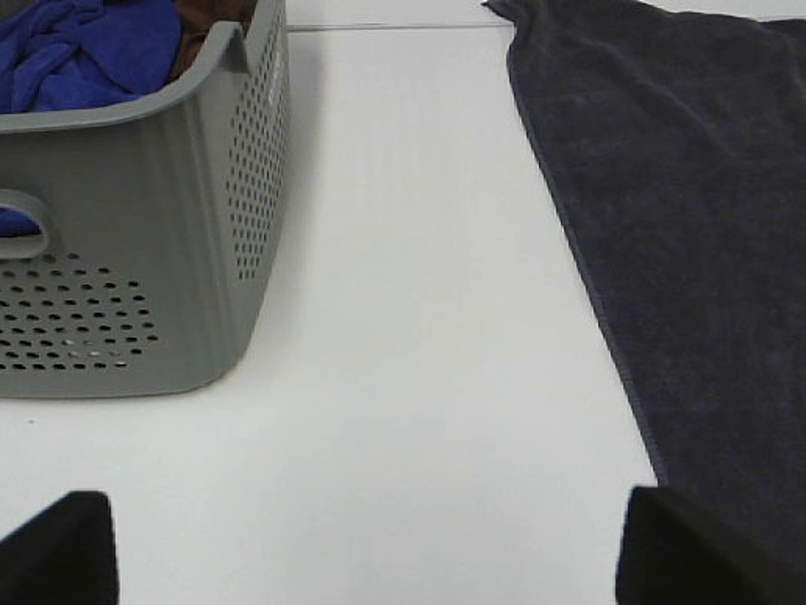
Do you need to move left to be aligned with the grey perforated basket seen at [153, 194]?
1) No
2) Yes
2)
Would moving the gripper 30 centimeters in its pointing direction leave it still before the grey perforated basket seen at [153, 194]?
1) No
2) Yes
1)
